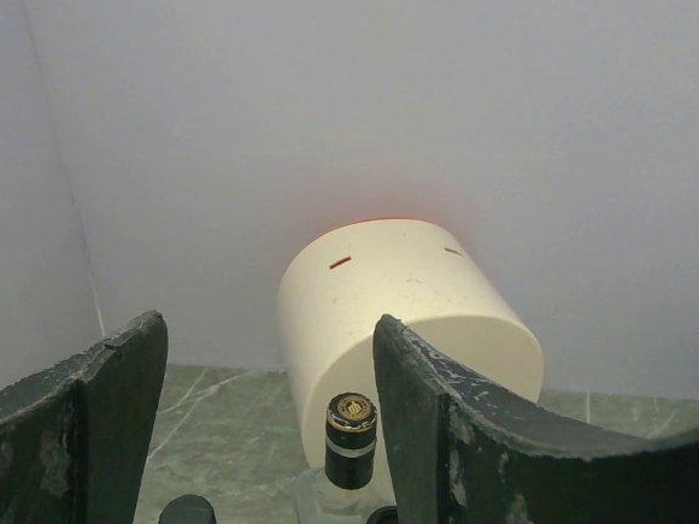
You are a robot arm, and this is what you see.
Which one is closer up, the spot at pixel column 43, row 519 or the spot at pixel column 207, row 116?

The spot at pixel column 43, row 519

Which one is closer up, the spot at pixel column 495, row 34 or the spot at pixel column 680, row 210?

The spot at pixel column 495, row 34

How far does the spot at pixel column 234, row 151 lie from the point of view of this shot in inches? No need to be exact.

22 inches

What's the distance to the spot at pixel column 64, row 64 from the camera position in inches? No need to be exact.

21 inches

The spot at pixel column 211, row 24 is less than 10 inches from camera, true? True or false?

False

